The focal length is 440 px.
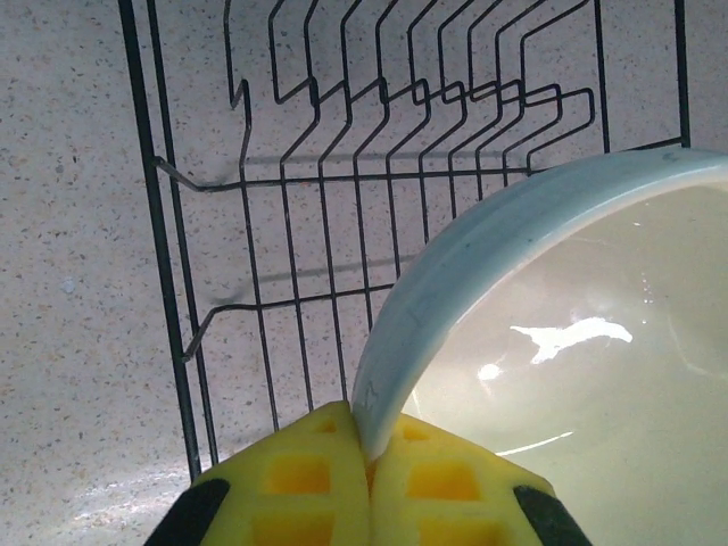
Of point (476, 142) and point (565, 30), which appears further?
point (565, 30)

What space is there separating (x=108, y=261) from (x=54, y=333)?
54mm

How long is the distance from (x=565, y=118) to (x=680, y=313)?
1.074 feet

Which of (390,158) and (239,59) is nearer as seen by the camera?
(239,59)

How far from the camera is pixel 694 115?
1.509ft

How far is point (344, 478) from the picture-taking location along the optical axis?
0.065 meters

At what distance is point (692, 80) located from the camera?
0.456m

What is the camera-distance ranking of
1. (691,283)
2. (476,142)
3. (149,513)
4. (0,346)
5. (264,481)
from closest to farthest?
(264,481) → (691,283) → (0,346) → (149,513) → (476,142)

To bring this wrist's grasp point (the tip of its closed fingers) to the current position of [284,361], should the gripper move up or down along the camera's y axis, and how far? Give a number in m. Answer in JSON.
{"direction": "down", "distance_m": 0.030}

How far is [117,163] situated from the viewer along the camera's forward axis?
0.277 m

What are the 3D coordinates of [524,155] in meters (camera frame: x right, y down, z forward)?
(0.141, -0.103, 0.386)

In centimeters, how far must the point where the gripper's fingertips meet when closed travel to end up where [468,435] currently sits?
5.4

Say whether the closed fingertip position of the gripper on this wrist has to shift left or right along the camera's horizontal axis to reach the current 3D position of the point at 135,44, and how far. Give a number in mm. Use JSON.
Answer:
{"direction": "left", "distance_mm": 95}

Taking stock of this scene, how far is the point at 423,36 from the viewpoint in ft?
1.135

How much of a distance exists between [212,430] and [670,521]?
0.863 ft

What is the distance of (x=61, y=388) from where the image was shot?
0.892 ft

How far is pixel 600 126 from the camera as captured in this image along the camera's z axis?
41.5 cm

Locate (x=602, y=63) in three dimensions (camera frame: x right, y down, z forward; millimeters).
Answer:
(224, -197, 412)

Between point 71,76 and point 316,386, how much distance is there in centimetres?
25.6

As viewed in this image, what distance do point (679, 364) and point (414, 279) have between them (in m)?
0.099

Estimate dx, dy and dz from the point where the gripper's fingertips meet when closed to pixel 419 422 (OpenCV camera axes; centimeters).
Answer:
(0.9, -0.6, -1.1)

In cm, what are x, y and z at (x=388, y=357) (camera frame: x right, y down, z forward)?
(0.4, 1.5, 7.8)

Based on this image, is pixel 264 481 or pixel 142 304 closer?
pixel 264 481

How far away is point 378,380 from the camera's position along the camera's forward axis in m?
0.079

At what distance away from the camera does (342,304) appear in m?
0.334

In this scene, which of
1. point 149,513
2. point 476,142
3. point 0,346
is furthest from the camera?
point 476,142

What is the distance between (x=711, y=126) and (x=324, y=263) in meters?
0.452
